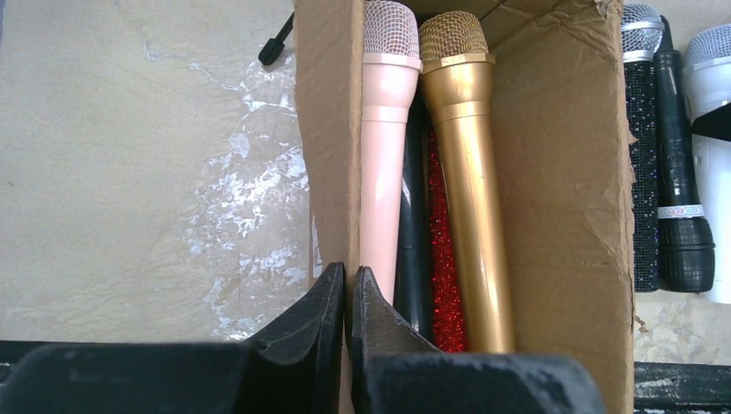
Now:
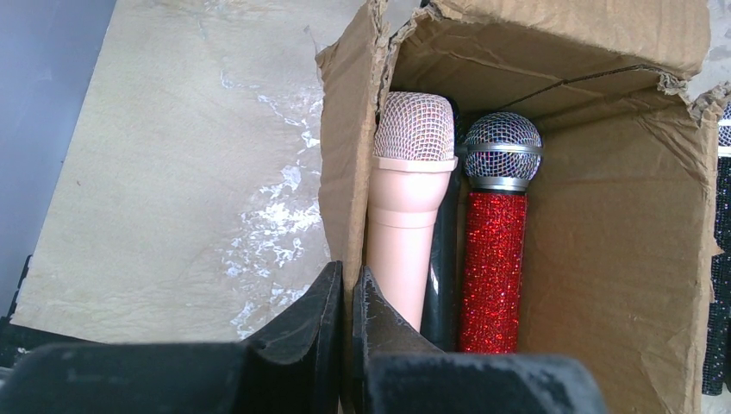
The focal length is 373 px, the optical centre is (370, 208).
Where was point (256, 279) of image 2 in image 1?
[221, 253]
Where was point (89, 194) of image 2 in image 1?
[26, 194]
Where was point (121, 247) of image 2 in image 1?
[73, 243]
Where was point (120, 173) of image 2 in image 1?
[55, 167]
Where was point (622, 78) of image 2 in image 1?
out of view
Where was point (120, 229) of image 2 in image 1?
[68, 225]
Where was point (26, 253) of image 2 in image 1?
out of view
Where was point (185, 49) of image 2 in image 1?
[99, 23]
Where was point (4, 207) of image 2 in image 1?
out of view
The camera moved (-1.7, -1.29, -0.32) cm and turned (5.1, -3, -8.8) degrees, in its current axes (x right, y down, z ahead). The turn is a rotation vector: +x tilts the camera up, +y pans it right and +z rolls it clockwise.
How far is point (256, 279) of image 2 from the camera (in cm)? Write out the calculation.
Same point in image 1: (221, 253)
Lens distortion: small
Without the rotation = (221, 253) rotated by (-5.1, 3, 8.8) degrees = (234, 264)
Disparity in x = 234 - 256 = -22 px
Pixels from centre = 234 - 370 = -136 px
Depth = (focal length * move right - pixels from centre * move ahead) / disparity = (373 * (-1.7) - (-136) * (-0.32)) / (-22) = (-634.1 - 43.52) / (-22) = -677.62 / (-22) = 30.8 cm
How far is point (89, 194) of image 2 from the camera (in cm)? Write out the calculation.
Same point in image 1: (26, 194)
Lens distortion: small
Without the rotation = (26, 194) rotated by (-5.1, 3, 8.8) degrees = (65, 179)
Disparity in x = 65 - 89 = -24 px
Pixels from centre = 65 - 370 = -305 px
Depth = (focal length * move right - pixels from centre * move ahead) / disparity = (373 * (-1.7) - (-305) * (-0.32)) / (-24) = (-634.1 - 97.6) / (-24) = -731.7 / (-24) = 30.5 cm
